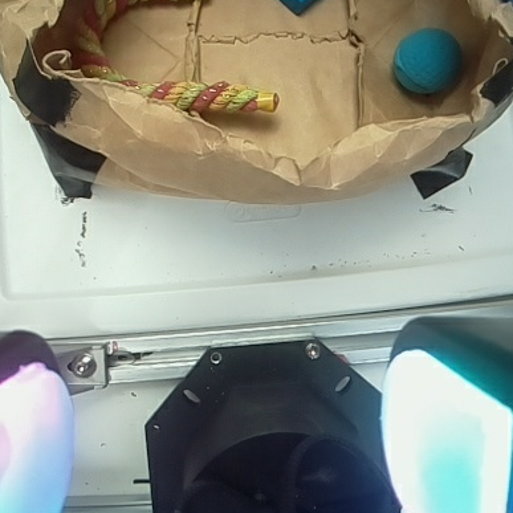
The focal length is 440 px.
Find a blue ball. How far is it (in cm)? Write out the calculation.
Position in the image: (427, 57)
Opposite edges: (394, 60), (460, 60)
Size in the image = 460 - 394 = 66 px
Physical size ≈ 3.9 cm
Distance = focal length × physical size / size in the image = 440 × 3.9 / 66 = 26.0 cm
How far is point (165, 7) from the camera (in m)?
0.292
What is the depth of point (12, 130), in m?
0.289
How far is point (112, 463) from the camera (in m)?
0.266
